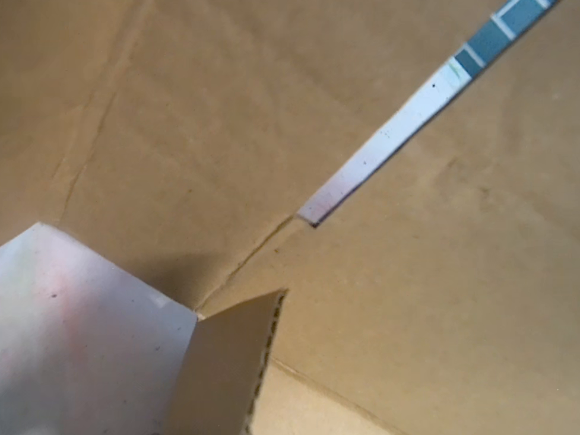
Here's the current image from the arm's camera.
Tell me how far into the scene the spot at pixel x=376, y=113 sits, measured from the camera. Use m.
0.087 m
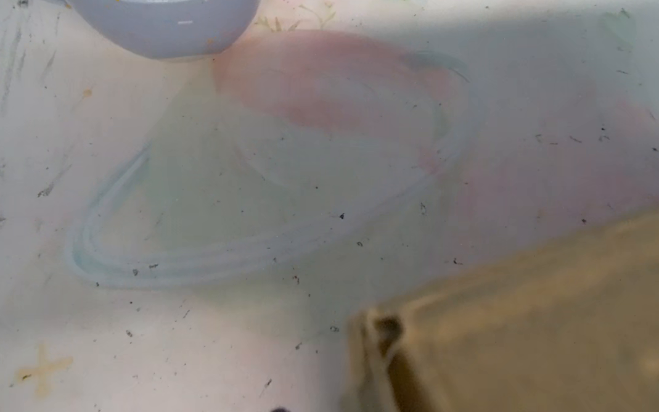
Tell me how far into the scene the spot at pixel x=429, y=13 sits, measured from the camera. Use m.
0.314 m
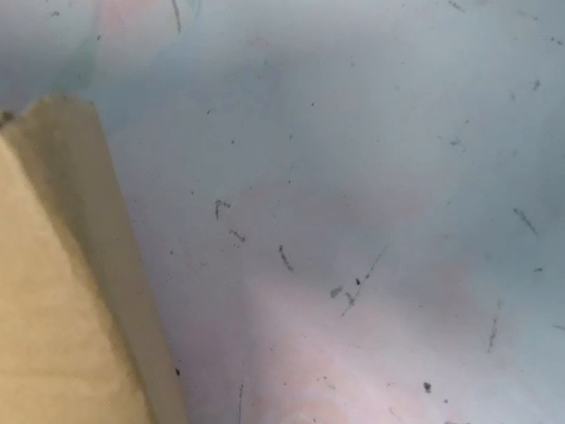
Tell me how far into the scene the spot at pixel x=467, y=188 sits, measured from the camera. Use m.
0.178 m
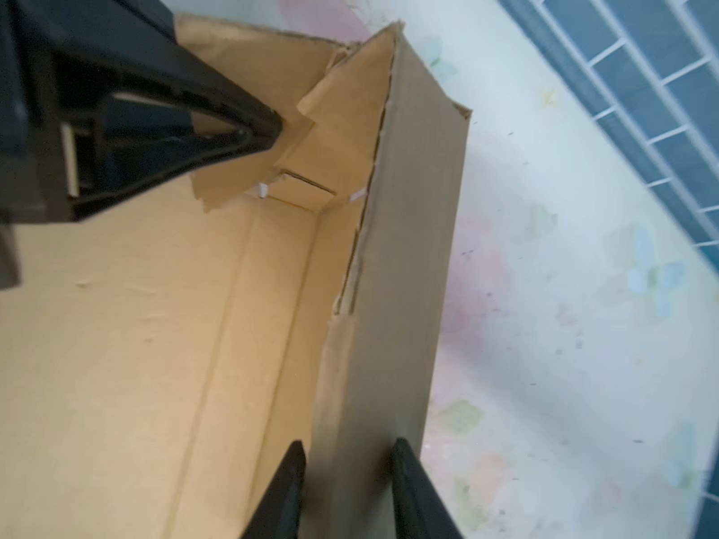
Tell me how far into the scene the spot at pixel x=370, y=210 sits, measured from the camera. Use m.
0.079 m
